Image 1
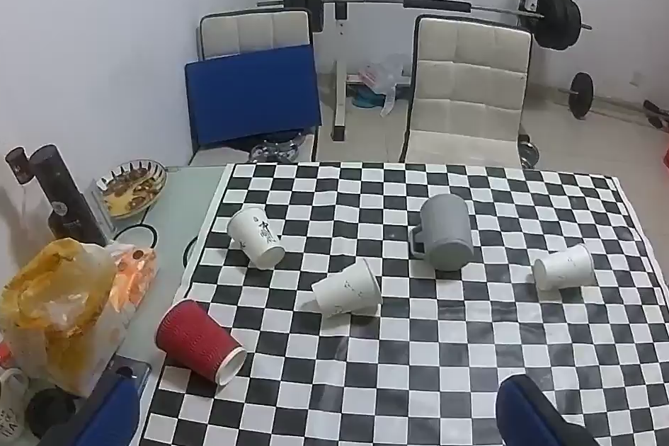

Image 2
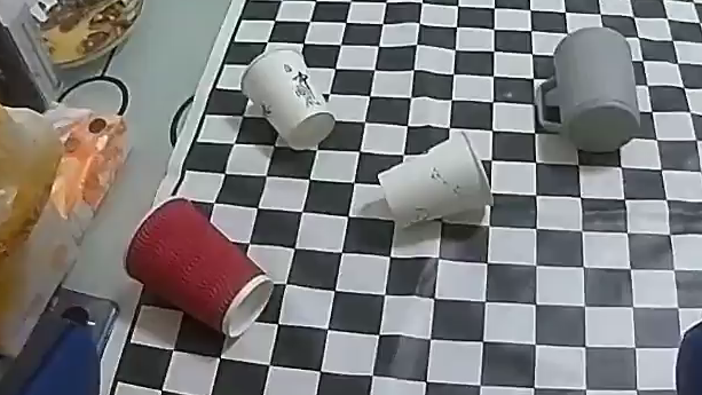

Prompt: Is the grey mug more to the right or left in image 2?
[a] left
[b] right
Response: [b]

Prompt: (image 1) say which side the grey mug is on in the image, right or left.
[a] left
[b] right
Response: [b]

